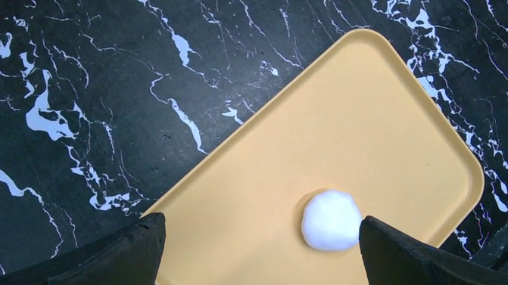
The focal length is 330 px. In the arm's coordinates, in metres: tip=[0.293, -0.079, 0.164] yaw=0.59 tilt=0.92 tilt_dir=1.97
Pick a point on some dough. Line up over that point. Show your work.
Dough: at (331, 221)
Spot straight below the gripper: (224, 205)
Error right in the image ≈ 0.092 m
Error up in the image ≈ -0.013 m
Image right, in the arm's axes = (cos(yaw), sin(yaw)) = (cos(0.59), sin(0.59)) = (0.831, 0.556)
Image up, in the arm's axes = (-sin(yaw), cos(yaw)) = (-0.556, 0.831)
Move = error right × image right + error up × image up = 0.092 × (0.831, 0.556) + (-0.013) × (-0.556, 0.831) = (0.084, 0.040) m
New position = tip + move = (0.293, -0.079) + (0.084, 0.040) = (0.377, -0.039) m
Distance to move = √(0.084² + 0.040²) = 0.093 m
Lined up to begin with (within 0.02 m)? 0.093 ≥ 0.02, so no
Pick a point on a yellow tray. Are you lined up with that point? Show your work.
Yellow tray: at (329, 118)
Spot straight below the gripper: (224, 205)
Error right in the image ≈ 0.100 m
Error up in the image ≈ 0.082 m
Image right, in the arm's axes = (cos(yaw), sin(yaw)) = (cos(0.59), sin(0.59)) = (0.831, 0.556)
Image up, in the arm's axes = (-sin(yaw), cos(yaw)) = (-0.556, 0.831)
Move = error right × image right + error up × image up = 0.100 × (0.831, 0.556) + 0.082 × (-0.556, 0.831) = (0.038, 0.124) m
New position = tip + move = (0.293, -0.079) + (0.038, 0.124) = (0.331, 0.045) m
Distance to move = √(0.038² + 0.124²) = 0.130 m
Lined up (within 0.02 m)? 0.130 ≥ 0.02, so no
